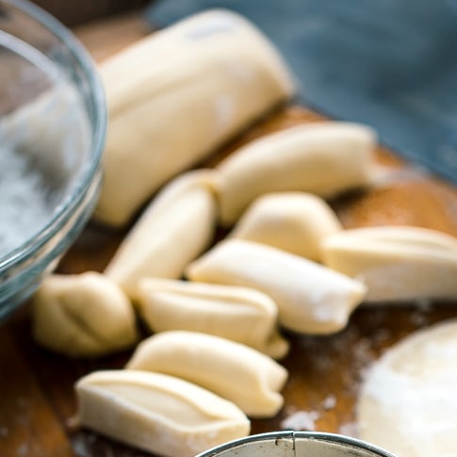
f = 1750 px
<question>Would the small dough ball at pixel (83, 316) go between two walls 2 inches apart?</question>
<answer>yes</answer>
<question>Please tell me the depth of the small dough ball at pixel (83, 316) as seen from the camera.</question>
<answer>22 inches</answer>
